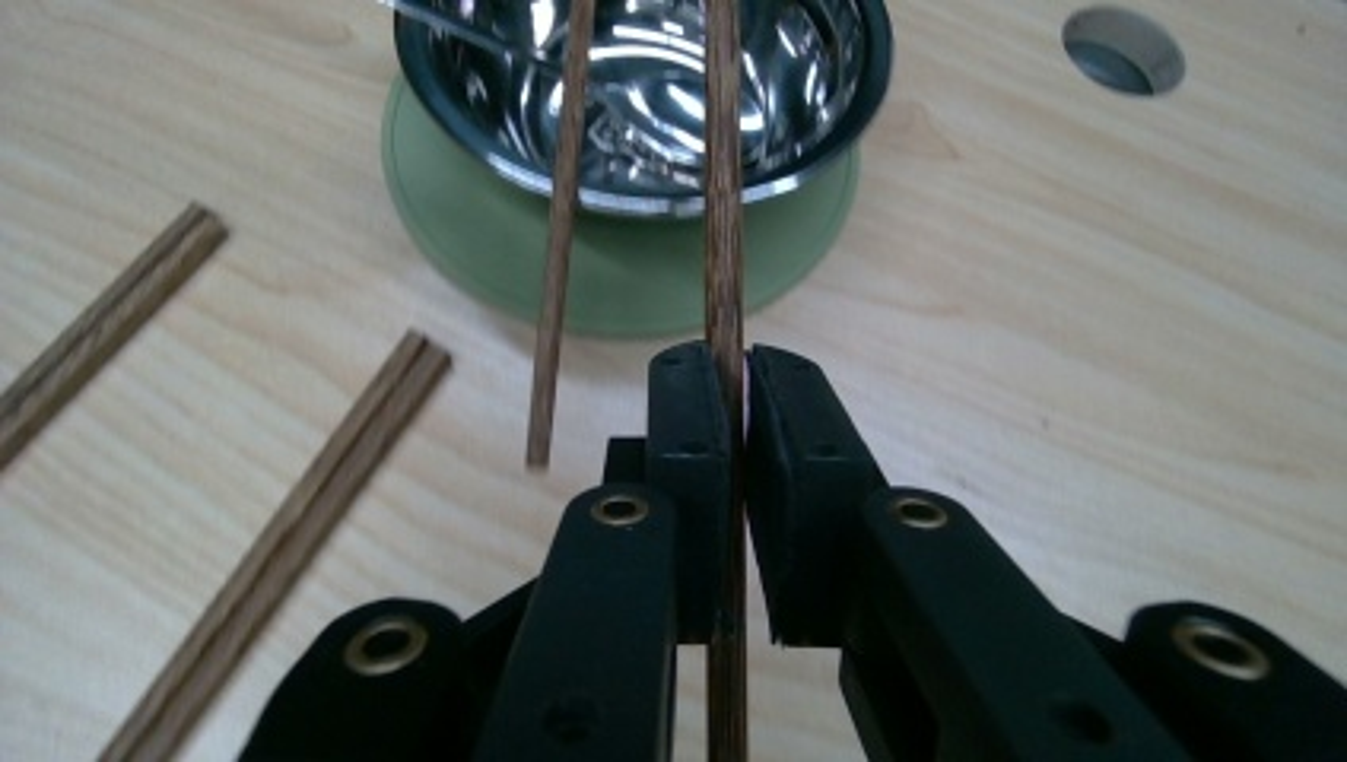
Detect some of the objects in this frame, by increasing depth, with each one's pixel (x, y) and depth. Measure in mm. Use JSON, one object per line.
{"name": "shiny metal bowl", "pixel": [814, 71], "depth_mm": 210}
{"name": "green round placemat", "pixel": [627, 277], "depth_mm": 211}

